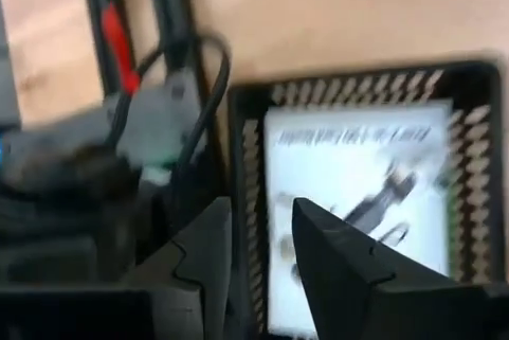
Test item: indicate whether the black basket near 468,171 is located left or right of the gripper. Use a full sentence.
From the hand's current position, the black basket near 468,171 is to the right.
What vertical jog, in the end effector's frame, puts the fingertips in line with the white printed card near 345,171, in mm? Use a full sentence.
The TCP, moving up or down in the end effector's frame to center on the white printed card near 345,171, needs to go 25 millimetres down.
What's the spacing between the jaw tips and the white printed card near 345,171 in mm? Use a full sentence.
The Euclidean distance from the gripper fingertips to the white printed card near 345,171 is 112 millimetres.
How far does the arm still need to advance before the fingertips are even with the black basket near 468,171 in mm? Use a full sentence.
Moving straight along its axis, the tool tip reaches the level of the black basket near 468,171 after 75 millimetres.
